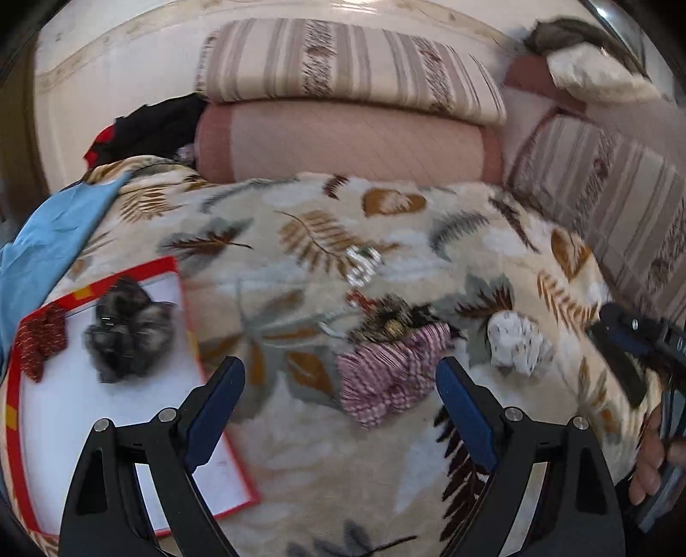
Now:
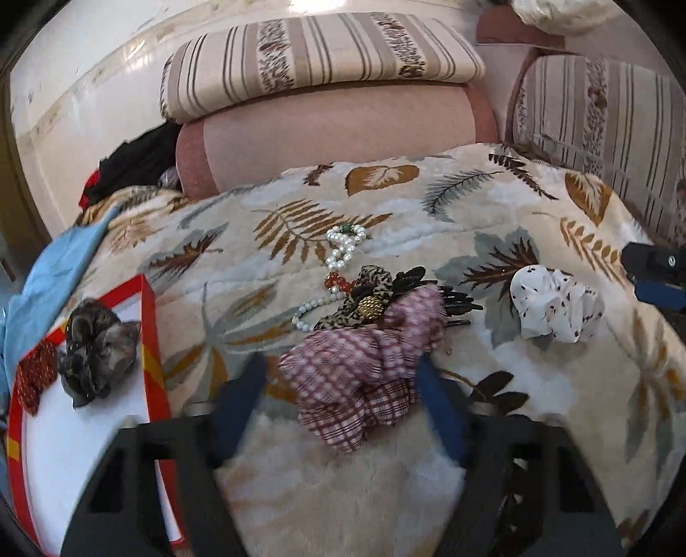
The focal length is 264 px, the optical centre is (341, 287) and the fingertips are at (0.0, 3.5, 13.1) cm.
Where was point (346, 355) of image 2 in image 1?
[390, 363]
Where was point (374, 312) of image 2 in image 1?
[397, 332]
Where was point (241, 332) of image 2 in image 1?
[275, 329]
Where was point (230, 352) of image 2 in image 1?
[269, 345]
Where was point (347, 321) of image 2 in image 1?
[377, 336]
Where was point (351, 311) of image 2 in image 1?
[379, 329]
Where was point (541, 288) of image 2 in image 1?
[511, 330]
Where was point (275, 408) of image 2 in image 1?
[308, 395]
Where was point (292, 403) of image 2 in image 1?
[321, 392]
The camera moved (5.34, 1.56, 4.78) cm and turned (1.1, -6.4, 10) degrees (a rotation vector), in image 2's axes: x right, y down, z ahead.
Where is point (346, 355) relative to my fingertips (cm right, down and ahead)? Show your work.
Match in image 1: (390, 363)
Lens distortion: small
Corrected for the turn = (390, 363) rotated by (-1.1, 6.4, -10) degrees = (435, 358)
Disparity in x = 435 − 346 = 89 px
Pixels from centre = 435 − 341 = 94 px
Depth = (focal length × move right − pixels from centre × move ahead) ÷ disparity = (264 × 5.34 − 94 × 4.78) ÷ 89 = (1409.76 − 449.32) ÷ 89 = 960.44 ÷ 89 = 10.8 cm
Right of the camera = (x − centre x) × depth ÷ focal length = (346 − 341) × 10.8 ÷ 264 = 0.2 cm
Down from the camera = (y − centre y) × depth ÷ focal length = (355 − 287) × 10.8 ÷ 264 = 2.8 cm
From the fingertips = (right, down, depth) − fingertips = (0.2, 2.8, 10.8) − (0.0, 3.5, 13.1) = (0.2, -0.7, -2.3) cm
Is that point where the fingertips would close? maybe
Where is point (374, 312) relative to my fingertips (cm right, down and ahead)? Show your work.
Match in image 1: (397, 332)
Lens distortion: small
Corrected for the turn = (397, 332) rotated by (-1.1, 6.4, -10) degrees = (437, 325)
Disparity in x = 437 − 374 = 63 px
Pixels from centre = 437 − 341 = 96 px
Depth = (focal length × move right − pixels from centre × move ahead) ÷ disparity = (264 × 5.34 − 96 × 4.78) ÷ 63 = (1409.76 − 458.88) ÷ 63 = 950.88 ÷ 63 = 15.1 cm
Right of the camera = (x − centre x) × depth ÷ focal length = (374 − 341) × 15.1 ÷ 264 = 1.9 cm
Down from the camera = (y − centre y) × depth ÷ focal length = (312 − 287) × 15.1 ÷ 264 = 1.4 cm
From the fingertips = (right, down, depth) − fingertips = (1.9, 1.4, 15.1) − (0.0, 3.5, 13.1) = (1.9, -2.1, 2.0) cm
Is that point where the fingertips would close? no
